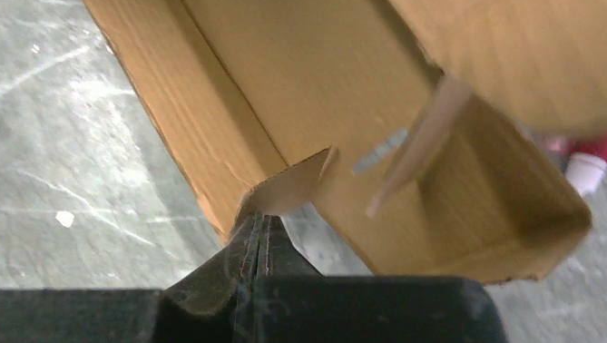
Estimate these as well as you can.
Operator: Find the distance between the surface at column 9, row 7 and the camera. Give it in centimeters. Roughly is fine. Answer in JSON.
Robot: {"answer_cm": 23}
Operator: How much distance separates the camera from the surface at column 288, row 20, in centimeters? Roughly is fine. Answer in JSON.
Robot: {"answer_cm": 17}
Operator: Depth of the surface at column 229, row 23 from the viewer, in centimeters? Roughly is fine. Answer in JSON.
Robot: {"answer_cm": 19}
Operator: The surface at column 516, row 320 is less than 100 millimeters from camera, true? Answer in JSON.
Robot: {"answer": false}
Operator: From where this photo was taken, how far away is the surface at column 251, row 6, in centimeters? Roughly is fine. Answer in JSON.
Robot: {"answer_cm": 18}
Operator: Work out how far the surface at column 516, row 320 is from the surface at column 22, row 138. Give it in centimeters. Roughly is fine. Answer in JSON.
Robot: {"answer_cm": 32}
